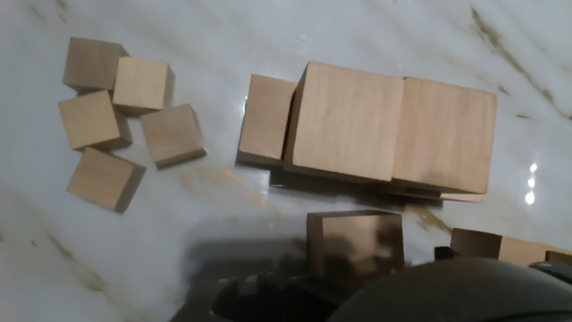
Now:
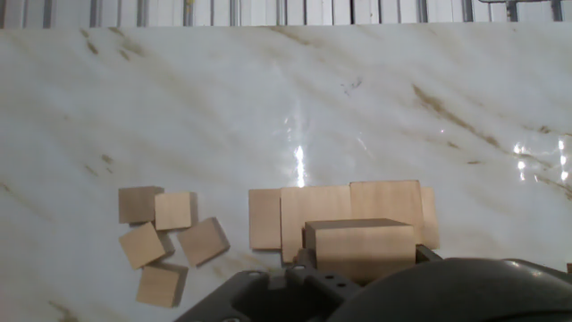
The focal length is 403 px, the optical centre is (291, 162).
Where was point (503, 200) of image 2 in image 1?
[545, 169]
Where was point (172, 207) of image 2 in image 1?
[140, 77]
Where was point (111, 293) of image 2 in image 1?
[34, 180]
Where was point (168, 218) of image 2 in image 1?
[132, 91]
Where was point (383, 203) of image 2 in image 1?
[444, 115]
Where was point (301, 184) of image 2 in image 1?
hidden
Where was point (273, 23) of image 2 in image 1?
out of view
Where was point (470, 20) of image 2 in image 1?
out of view
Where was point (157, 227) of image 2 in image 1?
[115, 100]
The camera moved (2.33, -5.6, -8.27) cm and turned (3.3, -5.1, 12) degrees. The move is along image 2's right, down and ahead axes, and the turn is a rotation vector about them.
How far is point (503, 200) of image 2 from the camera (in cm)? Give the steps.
Same point in image 1: (545, 169)
Lens distortion: small
With the camera's turn undone = (545, 169) rotated by (-3.3, 5.1, -12) degrees = (596, 133)
Shift in x = 596 − 503 = 93 px
Pixels from centre = 596 − 291 = 305 px
Depth = (focal length × move right − pixels from centre × move ahead) / shift = (403 × 2.33 − 305 × (-8.27)) / 93 = (938.99 − (-2522.35)) / 93 = 3461.34 / 93 = 37.2 cm
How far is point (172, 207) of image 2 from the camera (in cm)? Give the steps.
Same point in image 1: (140, 77)
Lens distortion: small
With the camera's turn undone = (140, 77) rotated by (-3.3, 5.1, -12) degrees = (169, 131)
Shift in y = 131 − 207 = -76 px
Pixels from centre = 131 − 162 = -31 px
Depth = (focal length × move down − pixels from centre × move ahead) / shift = (403 × (-5.6) − (-31) × (-8.27)) / (-76) = (-2256.8 − 256.37) / (-76) = -2513.17 / (-76) = 33.1 cm
